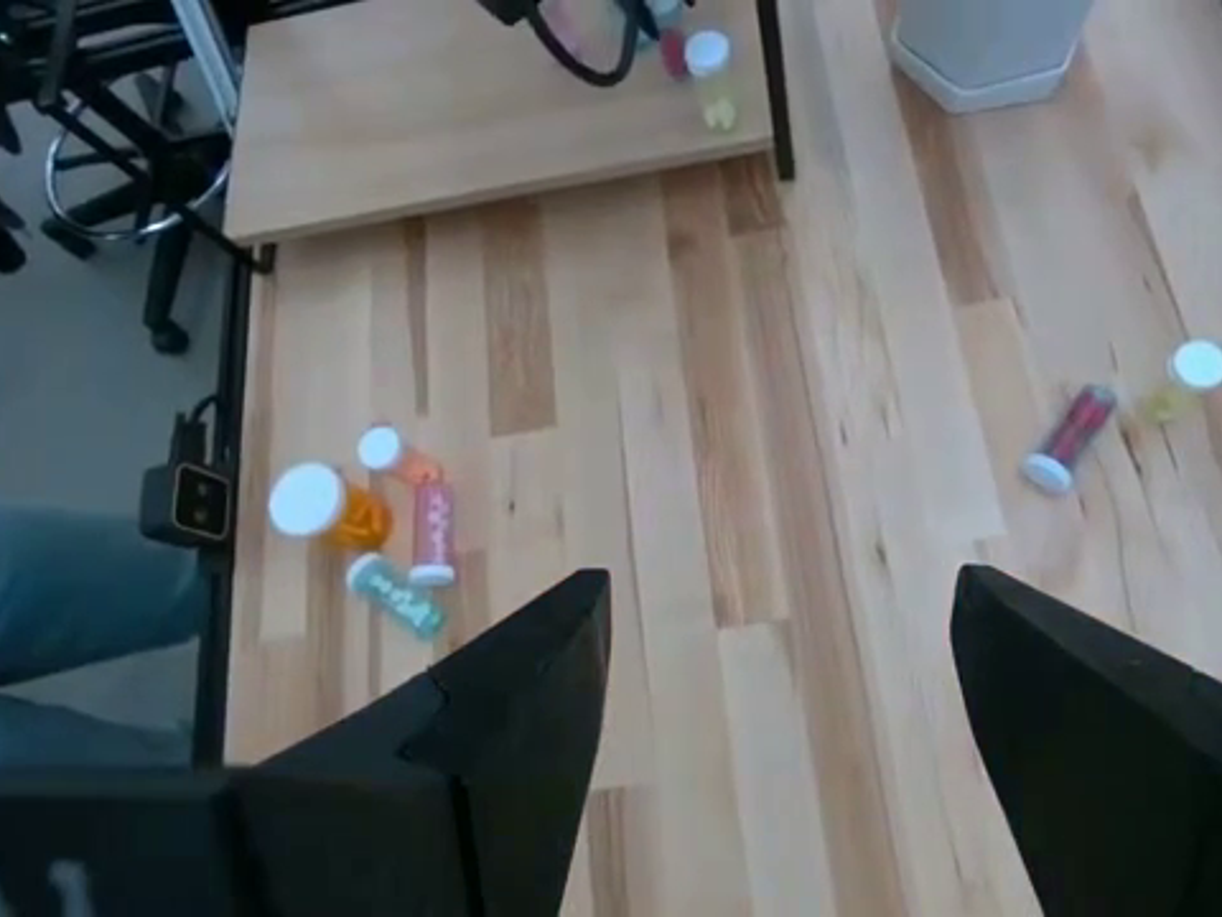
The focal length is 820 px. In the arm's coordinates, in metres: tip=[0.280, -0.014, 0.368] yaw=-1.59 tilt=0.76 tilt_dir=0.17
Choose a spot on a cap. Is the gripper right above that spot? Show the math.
Cap: at (309, 487)
Going straight down, the gripper lands at: (844, 750)
Gap right in the image ≈ -0.300 m
Gap up in the image ≈ 0.142 m
Image right, in the arm's axes = (cos(yaw), sin(yaw)) = (cos(-1.59), sin(-1.59)) = (-0.019, -1.000)
Image up, in the arm's axes = (-sin(yaw), cos(yaw)) = (1.000, -0.019)
Move = gap right * image right + gap up * image up = -0.300 * (-0.019, -1.000) + 0.142 * (1.000, -0.019) = (0.148, 0.297) m
Goal = tip + move = (0.280, -0.014) + (0.148, 0.297) = (0.428, 0.283) m
Distance to move = sqrt(0.148^2 + 0.297^2) = 0.332 m
Lined up (within 0.02 m)? 0.332 >= 0.02, so no
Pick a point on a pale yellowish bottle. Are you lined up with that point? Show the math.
Pale yellowish bottle: at (1197, 365)
Going straight down, the gripper lands at: (844, 750)
Gap right in the image ≈ 0.195 m
Gap up in the image ≈ 0.183 m
Image right, in the arm's axes = (cos(yaw), sin(yaw)) = (cos(-1.59), sin(-1.59)) = (-0.019, -1.000)
Image up, in the arm's axes = (-sin(yaw), cos(yaw)) = (1.000, -0.019)
Move = gap right * image right + gap up * image up = 0.195 * (-0.019, -1.000) + 0.183 * (1.000, -0.019) = (0.179, -0.198) m
Goal = tip + move = (0.280, -0.014) + (0.179, -0.198) = (0.459, -0.212) m
Distance to move = sqrt(0.179^2 + (-0.198)^2) = 0.267 m
Lined up (within 0.02 m)? 0.267 >= 0.02, so no
